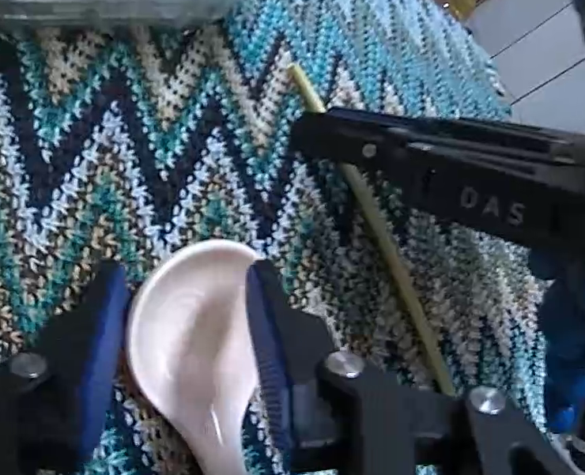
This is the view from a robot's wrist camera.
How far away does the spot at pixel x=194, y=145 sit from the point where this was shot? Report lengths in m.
0.172m.
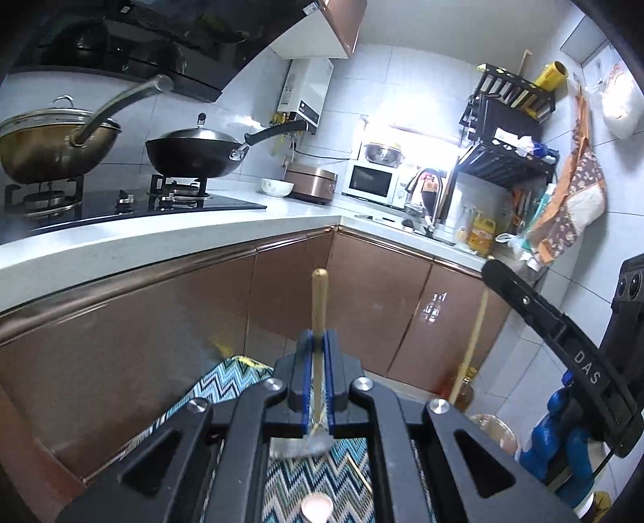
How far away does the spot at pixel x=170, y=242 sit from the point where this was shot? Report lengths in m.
0.305m.
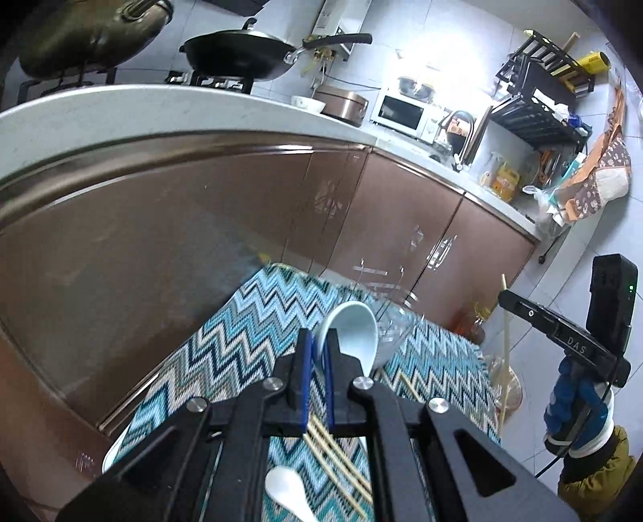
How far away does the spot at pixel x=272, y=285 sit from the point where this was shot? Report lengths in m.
0.504m.
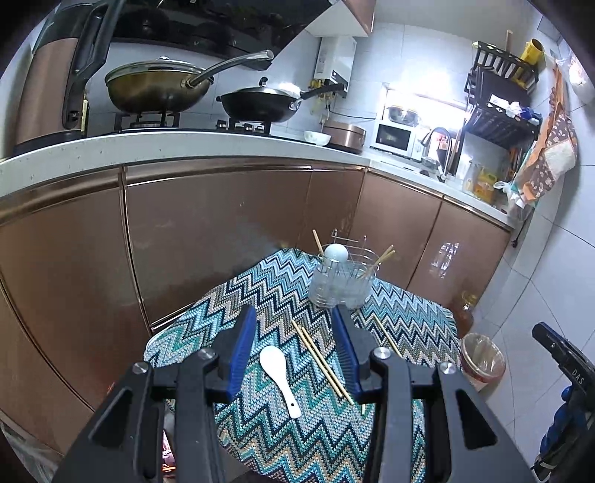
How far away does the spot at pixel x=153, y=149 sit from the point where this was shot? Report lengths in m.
0.276m.
